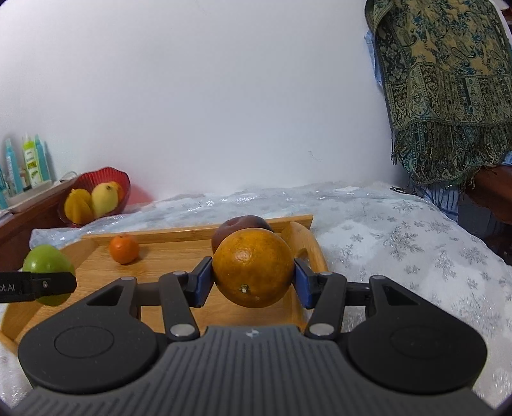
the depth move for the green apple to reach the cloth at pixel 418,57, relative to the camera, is farther
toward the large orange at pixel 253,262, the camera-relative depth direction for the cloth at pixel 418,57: closer
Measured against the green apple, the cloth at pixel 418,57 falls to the right in the image.
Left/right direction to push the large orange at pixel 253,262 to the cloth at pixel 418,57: right.
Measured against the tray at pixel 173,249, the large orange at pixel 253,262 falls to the right in the image.
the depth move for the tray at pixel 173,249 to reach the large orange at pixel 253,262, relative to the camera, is closer
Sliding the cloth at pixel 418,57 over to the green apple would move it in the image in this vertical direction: down.
